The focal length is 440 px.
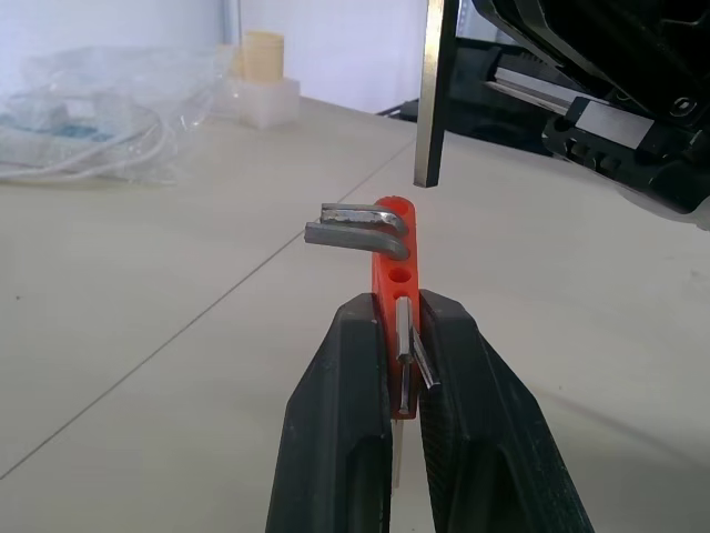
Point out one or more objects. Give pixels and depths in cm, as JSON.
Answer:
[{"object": "hex key holder", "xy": [393, 247], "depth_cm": 8.5}]

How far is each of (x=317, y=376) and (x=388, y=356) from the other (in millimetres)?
16

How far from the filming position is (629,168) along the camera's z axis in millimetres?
108

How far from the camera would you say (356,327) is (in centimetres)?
7.6

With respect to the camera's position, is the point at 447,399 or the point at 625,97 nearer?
the point at 447,399

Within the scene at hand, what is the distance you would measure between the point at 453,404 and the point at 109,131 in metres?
0.525

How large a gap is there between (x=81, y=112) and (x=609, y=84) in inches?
21.60

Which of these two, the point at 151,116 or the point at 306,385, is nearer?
the point at 306,385

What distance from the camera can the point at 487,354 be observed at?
71mm

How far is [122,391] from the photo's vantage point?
0.247m

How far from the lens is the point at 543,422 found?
0.209 feet

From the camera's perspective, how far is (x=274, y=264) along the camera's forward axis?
1.176ft

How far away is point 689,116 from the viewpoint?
0.096 metres

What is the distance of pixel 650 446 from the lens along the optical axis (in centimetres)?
25.3

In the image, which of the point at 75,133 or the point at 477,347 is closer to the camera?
the point at 477,347

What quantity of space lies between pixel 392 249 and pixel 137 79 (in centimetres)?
58.8

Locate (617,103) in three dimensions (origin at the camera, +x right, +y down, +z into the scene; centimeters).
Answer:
(6.5, -4.1, 10.9)

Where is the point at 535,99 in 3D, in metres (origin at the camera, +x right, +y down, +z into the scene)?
(0.053, -0.050, 0.130)
